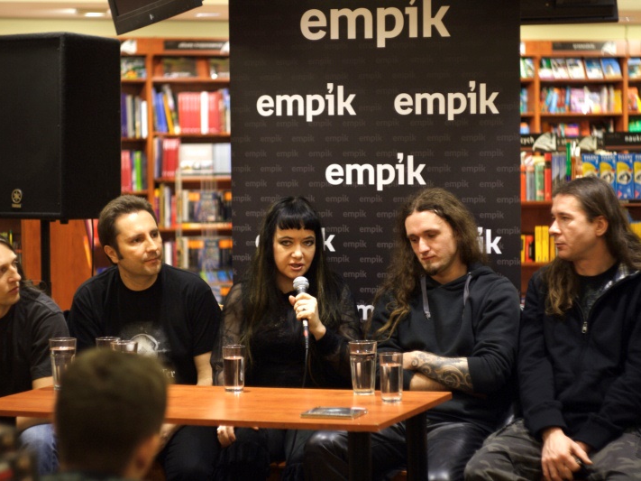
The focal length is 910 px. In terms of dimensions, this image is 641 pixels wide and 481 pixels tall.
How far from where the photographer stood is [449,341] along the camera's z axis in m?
3.17

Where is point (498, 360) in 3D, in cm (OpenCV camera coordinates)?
(59, 40, 303)

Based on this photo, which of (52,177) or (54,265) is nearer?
(52,177)

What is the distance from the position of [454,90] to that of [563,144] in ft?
8.15

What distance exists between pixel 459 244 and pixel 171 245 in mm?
4784

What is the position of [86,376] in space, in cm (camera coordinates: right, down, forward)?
(-31, 18, 122)

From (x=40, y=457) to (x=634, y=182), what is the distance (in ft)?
12.2

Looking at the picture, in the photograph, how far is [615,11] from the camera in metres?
4.25

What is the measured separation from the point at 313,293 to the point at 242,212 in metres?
0.59

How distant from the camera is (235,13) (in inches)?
146

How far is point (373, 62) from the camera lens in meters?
3.67

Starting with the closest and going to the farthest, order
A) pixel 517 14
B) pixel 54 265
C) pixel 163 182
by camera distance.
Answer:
pixel 517 14 → pixel 54 265 → pixel 163 182

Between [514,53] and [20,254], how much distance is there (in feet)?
8.85

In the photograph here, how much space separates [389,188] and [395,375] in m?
1.29

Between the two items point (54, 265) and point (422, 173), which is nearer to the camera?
point (422, 173)

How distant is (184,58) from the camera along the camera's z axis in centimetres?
798

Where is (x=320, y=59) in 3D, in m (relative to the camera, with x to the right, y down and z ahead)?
(0.00, -0.73, 3.68)

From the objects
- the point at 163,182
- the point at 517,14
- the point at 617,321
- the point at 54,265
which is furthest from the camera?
the point at 163,182

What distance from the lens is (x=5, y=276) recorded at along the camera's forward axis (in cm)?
316

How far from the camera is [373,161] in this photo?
3689mm

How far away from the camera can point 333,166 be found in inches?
146

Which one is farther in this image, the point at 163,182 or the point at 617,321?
the point at 163,182

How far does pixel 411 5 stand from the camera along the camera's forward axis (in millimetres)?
3632
